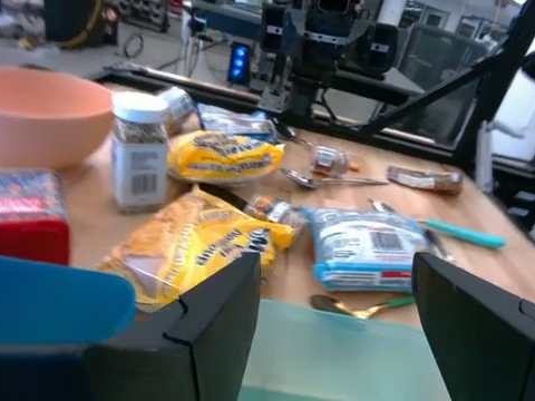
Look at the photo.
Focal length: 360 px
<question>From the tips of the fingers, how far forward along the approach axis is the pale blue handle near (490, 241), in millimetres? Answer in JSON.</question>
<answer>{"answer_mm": 334}</answer>
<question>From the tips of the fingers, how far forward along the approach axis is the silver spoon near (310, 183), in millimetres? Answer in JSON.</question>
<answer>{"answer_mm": 383}</answer>
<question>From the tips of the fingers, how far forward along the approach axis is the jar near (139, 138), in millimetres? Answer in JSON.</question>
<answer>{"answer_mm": 217}</answer>
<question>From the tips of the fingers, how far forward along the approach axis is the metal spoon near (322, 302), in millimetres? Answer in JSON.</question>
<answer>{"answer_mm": 165}</answer>
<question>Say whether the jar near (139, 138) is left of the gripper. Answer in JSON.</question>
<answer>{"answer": true}</answer>
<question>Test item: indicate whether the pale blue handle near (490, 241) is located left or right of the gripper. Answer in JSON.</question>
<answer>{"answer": "right"}</answer>
